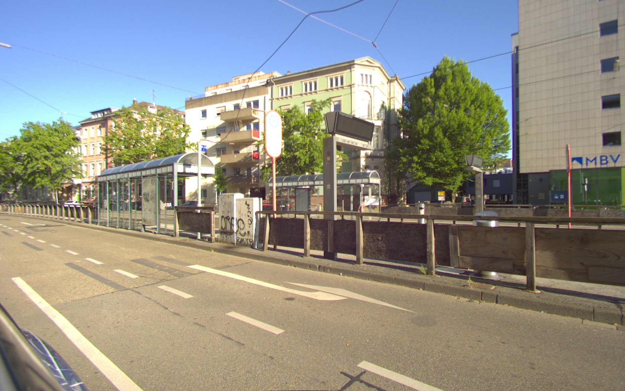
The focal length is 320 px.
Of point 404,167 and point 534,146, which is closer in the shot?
point 404,167

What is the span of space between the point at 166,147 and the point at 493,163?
39.2 m

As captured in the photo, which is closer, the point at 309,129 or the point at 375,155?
the point at 309,129

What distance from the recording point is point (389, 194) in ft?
132

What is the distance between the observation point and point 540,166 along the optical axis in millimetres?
32660

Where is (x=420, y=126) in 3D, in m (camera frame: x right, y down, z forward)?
(10.36, -6.12, 29.98)

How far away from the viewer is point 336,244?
6.91 metres

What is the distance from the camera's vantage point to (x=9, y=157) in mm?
60851

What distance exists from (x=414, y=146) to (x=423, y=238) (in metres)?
31.3

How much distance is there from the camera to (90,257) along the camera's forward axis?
27.6 feet

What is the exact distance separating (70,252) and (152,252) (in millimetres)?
2529

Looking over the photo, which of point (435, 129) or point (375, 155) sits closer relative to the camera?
point (435, 129)

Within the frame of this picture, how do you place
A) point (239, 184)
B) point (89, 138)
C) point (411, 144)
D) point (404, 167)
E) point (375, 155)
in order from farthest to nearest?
point (89, 138) → point (239, 184) → point (375, 155) → point (411, 144) → point (404, 167)

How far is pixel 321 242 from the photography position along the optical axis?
7186mm

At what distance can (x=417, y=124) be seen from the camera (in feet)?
98.9

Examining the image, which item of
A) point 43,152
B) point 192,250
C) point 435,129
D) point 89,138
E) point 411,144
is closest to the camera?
point 192,250

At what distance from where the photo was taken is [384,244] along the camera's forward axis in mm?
6116

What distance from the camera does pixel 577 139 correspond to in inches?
1209

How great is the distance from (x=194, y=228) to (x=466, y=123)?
2511 cm

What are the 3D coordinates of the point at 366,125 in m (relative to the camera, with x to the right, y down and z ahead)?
(1.45, -1.65, 7.97)

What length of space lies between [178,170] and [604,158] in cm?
3248

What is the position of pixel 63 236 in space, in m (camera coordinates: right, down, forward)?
(-10.16, 1.70, 13.51)

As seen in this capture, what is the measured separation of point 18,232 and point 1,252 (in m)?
7.36
